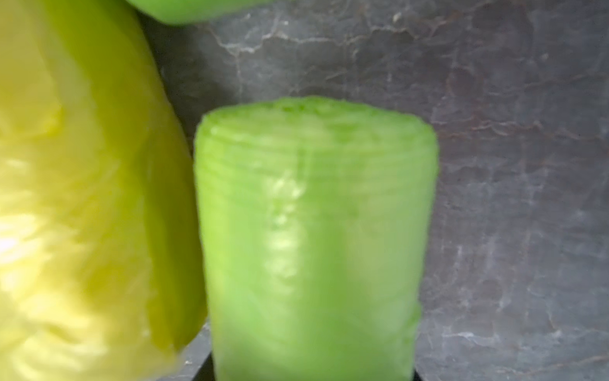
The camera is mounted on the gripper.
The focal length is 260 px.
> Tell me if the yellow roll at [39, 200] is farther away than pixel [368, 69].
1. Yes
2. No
2
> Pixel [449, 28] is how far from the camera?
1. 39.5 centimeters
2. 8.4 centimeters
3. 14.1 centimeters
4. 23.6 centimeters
2
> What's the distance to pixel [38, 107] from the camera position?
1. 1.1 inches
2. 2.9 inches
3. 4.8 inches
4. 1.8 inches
4
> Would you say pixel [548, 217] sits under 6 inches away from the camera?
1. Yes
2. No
1
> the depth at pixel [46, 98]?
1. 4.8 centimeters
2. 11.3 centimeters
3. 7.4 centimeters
1
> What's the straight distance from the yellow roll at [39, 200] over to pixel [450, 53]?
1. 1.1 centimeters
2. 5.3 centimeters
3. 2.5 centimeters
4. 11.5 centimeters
4
